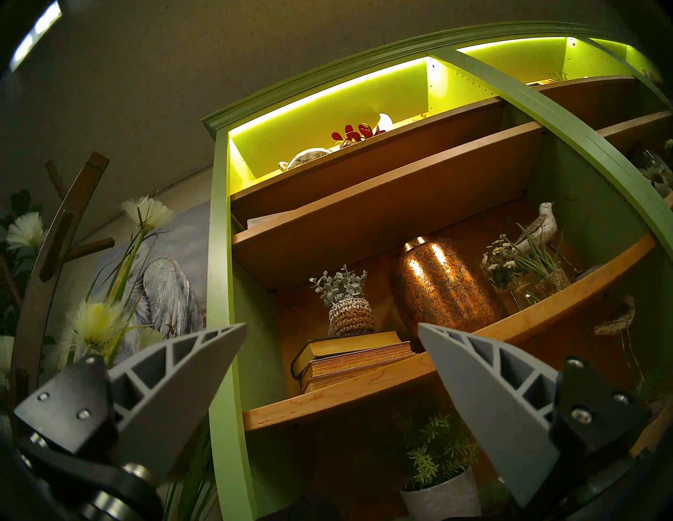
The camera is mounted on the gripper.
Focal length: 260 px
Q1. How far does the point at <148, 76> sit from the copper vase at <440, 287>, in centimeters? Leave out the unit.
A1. 145.4

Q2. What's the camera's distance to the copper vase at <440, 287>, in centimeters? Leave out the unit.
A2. 50.9

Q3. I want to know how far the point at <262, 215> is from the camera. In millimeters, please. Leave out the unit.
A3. 719

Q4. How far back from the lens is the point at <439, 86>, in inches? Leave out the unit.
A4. 37.9

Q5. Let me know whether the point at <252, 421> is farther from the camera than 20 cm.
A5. yep

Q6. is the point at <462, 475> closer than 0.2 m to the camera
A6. nope

